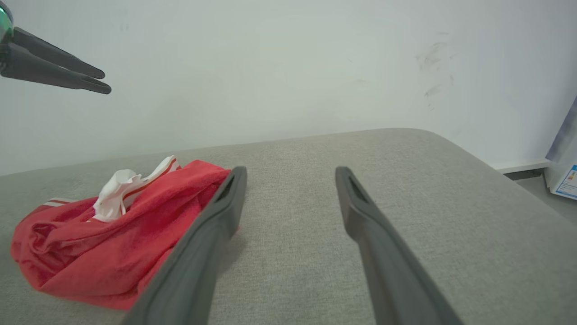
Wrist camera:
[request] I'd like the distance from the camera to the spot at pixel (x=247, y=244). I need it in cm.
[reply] Approximately 22.8 cm
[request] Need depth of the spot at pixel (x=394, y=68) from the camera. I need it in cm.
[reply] Approximately 56.0 cm
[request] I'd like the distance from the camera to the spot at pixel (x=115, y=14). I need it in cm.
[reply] Approximately 46.9 cm
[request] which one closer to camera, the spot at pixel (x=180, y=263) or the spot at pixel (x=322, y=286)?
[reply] The spot at pixel (x=180, y=263)
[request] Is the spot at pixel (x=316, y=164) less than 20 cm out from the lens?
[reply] No
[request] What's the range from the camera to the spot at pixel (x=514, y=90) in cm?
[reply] Approximately 60.7 cm
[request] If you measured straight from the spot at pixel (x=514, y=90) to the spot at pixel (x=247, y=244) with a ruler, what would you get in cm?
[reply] Approximately 84.5 cm
